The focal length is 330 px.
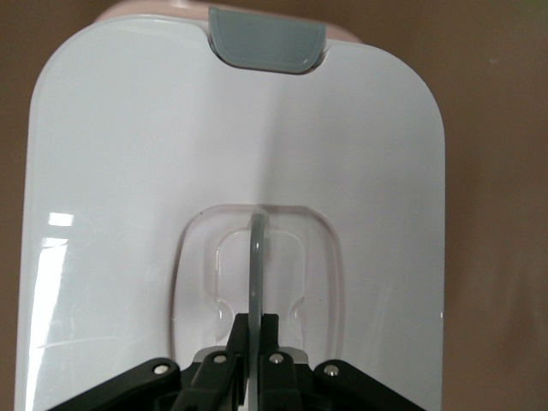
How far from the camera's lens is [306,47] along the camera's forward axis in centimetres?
20.3

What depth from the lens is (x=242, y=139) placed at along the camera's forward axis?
0.673 feet

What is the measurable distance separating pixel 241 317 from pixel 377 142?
0.452 feet

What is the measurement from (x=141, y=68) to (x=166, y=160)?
5.4 centimetres

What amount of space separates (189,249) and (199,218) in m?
0.020

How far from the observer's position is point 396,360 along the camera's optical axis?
0.703 feet

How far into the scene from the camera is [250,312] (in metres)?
0.151

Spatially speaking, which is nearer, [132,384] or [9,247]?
[132,384]

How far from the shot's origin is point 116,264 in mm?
189

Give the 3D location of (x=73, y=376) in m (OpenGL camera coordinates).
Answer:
(-0.110, -0.091, -0.178)

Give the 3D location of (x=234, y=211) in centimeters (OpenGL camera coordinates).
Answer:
(-2.6, -0.1, -20.7)

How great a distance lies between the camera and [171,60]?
0.636 feet

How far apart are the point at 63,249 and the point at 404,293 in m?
0.206

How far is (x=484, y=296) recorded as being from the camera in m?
0.449

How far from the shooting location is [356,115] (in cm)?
21.3

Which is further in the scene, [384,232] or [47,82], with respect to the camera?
[384,232]

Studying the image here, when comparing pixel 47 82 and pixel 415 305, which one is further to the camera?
pixel 415 305

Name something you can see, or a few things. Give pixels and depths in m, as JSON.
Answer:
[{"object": "grey clip", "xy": [267, 42], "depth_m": 0.200}]
